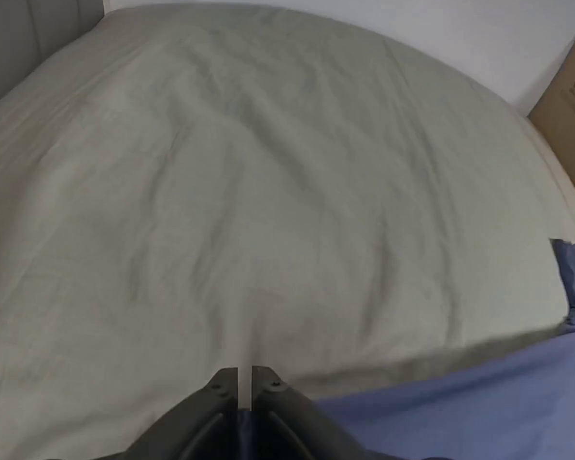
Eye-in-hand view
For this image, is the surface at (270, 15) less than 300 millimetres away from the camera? No
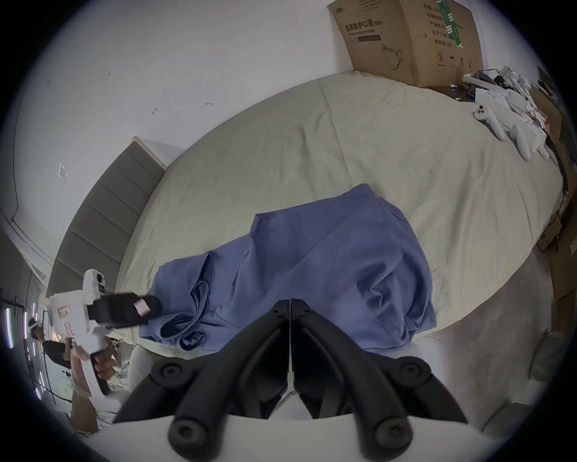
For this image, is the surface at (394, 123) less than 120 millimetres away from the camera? No
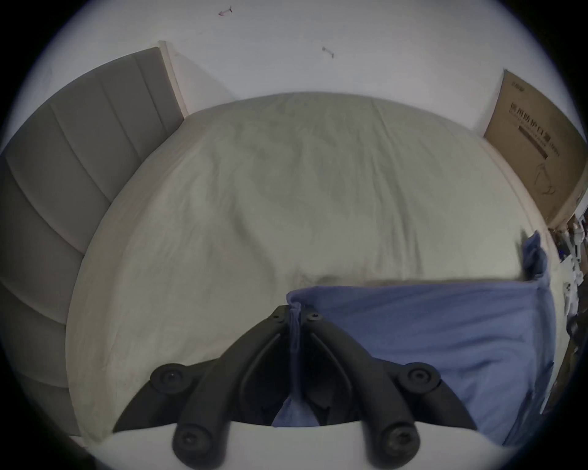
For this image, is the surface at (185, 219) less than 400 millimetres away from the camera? Yes
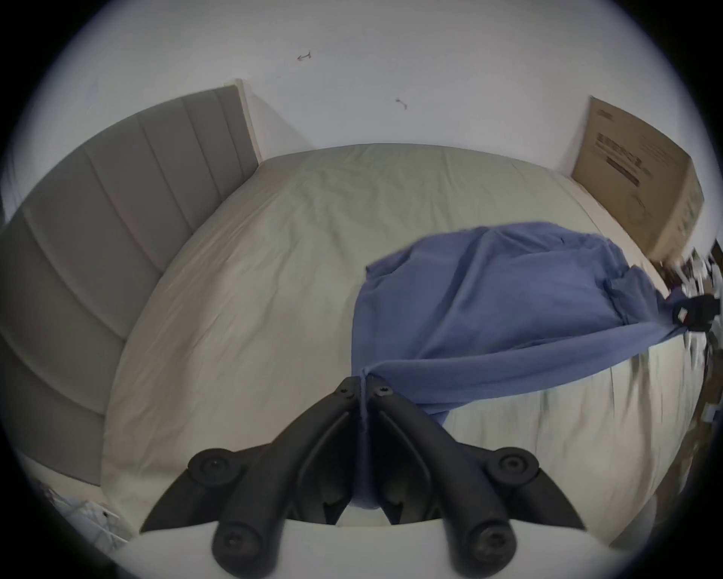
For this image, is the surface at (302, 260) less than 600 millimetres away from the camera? Yes
